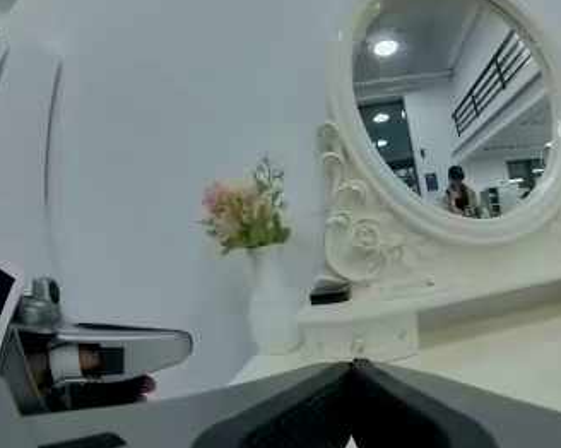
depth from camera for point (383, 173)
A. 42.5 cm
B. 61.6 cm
A
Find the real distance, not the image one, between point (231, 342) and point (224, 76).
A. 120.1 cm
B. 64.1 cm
B
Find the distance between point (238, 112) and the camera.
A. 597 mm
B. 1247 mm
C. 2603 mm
A
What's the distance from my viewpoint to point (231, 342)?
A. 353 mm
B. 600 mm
B
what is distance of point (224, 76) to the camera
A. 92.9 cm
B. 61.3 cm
B
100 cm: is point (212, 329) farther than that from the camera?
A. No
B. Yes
A
